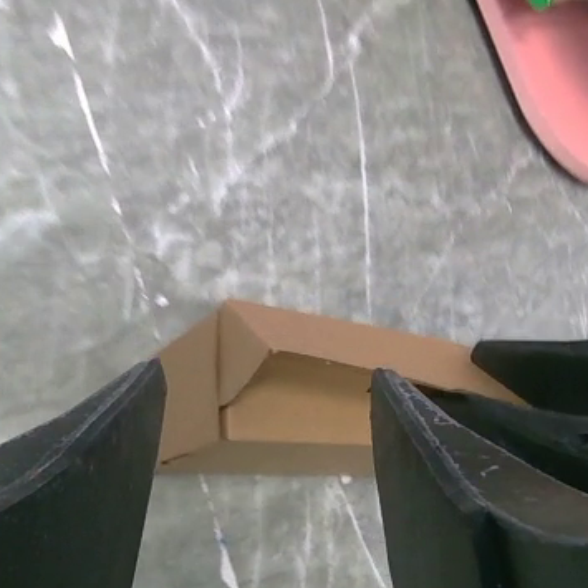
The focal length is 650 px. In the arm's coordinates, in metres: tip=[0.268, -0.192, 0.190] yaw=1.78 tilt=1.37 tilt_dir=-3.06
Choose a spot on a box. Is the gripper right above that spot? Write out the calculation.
Box: at (269, 385)
Where the gripper would land: (60, 486)
Offset right in the image: about 0.049 m
Offset up in the image: about 0.030 m
Image right, in the arm's axes = (cos(yaw), sin(yaw)) = (cos(1.78), sin(1.78)) = (-0.208, 0.978)
Image up, in the arm's axes = (-sin(yaw), cos(yaw)) = (-0.978, -0.208)
Move = offset right * image right + offset up * image up = 0.049 * (-0.208, 0.978) + 0.030 * (-0.978, -0.208) = (-0.040, 0.042) m
Goal = tip + move = (0.268, -0.192) + (-0.040, 0.042) = (0.228, -0.150) m
Length of the move = sqrt((-0.040)^2 + 0.042^2) = 0.058 m
Lined up (within 0.02 m)? 0.058 >= 0.02, so no
